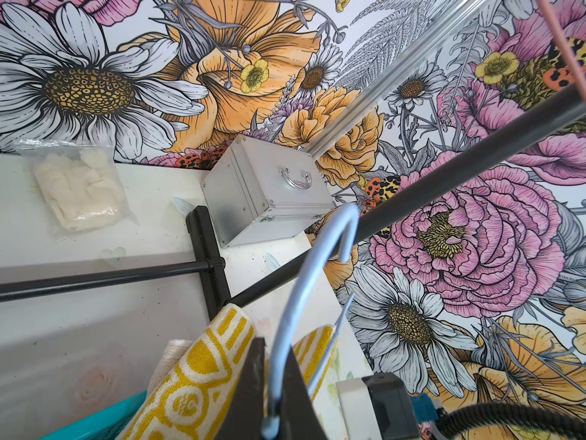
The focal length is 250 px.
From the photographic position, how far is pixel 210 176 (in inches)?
20.91

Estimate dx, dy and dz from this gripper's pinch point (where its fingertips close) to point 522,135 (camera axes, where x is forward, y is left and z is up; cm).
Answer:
(10.0, -17.7, 10.7)

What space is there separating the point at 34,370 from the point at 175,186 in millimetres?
338

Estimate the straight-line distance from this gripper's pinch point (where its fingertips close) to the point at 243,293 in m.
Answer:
0.305

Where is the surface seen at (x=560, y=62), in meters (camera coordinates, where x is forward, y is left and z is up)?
(0.484, -0.483, 0.268)

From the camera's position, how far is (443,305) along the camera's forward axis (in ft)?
2.030

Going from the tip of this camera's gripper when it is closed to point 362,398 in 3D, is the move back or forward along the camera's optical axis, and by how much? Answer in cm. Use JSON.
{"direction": "forward", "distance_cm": 7.6}

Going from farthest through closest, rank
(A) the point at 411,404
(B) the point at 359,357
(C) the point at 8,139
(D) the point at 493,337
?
(B) the point at 359,357, (D) the point at 493,337, (C) the point at 8,139, (A) the point at 411,404

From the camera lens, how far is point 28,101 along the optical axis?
11.45 inches

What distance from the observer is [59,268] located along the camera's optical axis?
306mm

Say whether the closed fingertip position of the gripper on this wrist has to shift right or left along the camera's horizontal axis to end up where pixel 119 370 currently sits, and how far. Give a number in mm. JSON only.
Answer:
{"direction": "left", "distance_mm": 216}

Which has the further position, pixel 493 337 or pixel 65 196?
pixel 493 337

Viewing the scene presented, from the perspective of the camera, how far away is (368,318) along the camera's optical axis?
0.726 meters

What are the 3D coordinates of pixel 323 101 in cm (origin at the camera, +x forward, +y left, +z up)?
(61.1, -7.1, 27.4)

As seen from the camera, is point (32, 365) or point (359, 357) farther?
point (359, 357)

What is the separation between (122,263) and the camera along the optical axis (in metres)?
0.364

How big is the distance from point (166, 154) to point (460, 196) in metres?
0.653

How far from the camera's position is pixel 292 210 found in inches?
19.40

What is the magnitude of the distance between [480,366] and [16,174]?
919mm

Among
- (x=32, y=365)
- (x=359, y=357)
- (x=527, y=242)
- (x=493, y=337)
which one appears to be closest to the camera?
(x=32, y=365)

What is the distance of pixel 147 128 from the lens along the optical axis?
1.376 feet

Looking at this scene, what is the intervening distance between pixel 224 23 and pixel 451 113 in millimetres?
515

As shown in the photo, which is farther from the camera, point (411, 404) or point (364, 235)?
point (364, 235)

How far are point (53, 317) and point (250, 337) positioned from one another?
0.243m

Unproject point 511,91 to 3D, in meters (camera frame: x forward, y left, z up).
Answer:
(0.523, -0.432, 0.240)

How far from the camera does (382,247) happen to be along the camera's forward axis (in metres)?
0.691

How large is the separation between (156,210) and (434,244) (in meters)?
0.622
